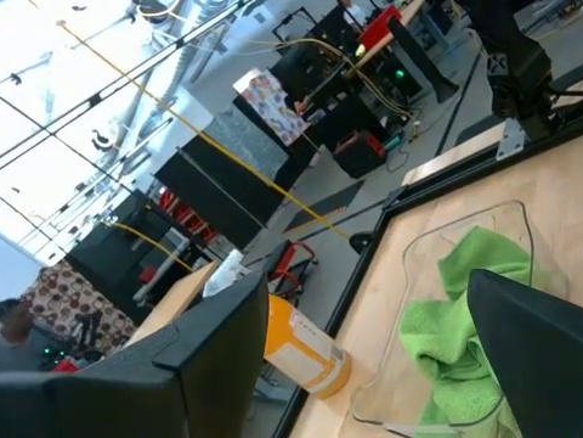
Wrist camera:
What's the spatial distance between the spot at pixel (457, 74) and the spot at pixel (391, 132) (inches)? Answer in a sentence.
The actual distance between the spot at pixel (457, 74) and the spot at pixel (391, 132) is close to 38.1 inches.
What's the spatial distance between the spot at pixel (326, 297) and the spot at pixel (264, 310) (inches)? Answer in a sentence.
The actual distance between the spot at pixel (326, 297) and the spot at pixel (264, 310) is close to 115.6 inches.
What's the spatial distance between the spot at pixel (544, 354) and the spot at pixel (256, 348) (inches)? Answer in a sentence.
The actual distance between the spot at pixel (544, 354) and the spot at pixel (256, 348) is close to 2.5 inches.
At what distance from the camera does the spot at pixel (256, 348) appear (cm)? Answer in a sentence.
The depth of the spot at pixel (256, 348) is 9.7 centimetres.
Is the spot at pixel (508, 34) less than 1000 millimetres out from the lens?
yep
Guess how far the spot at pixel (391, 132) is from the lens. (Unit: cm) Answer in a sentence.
The range from the camera to the spot at pixel (391, 132) is 459.7 centimetres.
